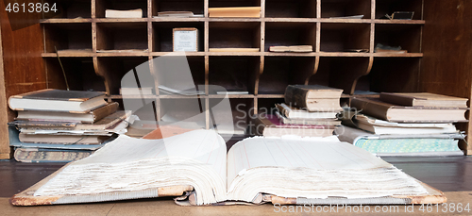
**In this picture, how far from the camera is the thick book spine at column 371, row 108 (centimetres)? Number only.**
77.0

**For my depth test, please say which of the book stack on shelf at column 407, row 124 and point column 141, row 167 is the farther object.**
book stack on shelf at column 407, row 124

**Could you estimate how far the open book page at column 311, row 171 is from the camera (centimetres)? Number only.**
43.7

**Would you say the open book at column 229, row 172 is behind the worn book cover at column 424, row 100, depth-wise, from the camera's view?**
No.

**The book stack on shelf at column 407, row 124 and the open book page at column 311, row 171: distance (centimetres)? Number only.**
37.8

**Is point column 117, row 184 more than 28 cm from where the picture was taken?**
Yes.

